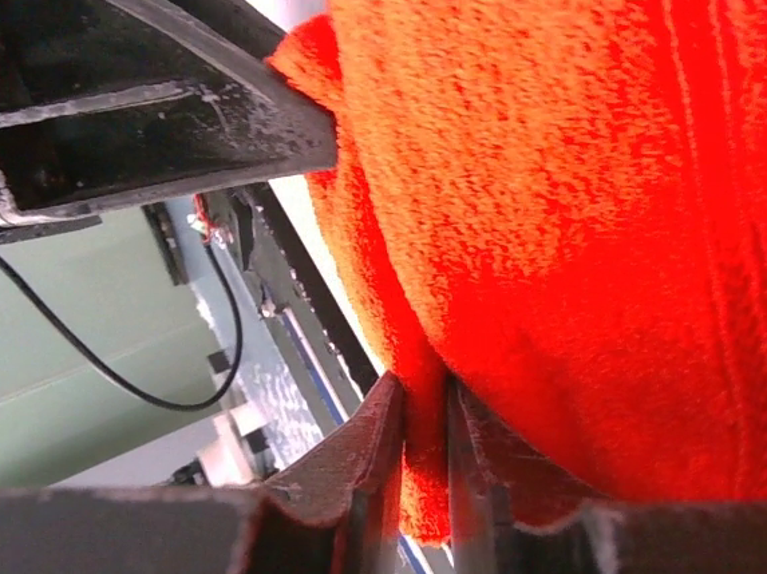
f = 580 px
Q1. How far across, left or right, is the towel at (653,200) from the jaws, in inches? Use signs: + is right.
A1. 1.2

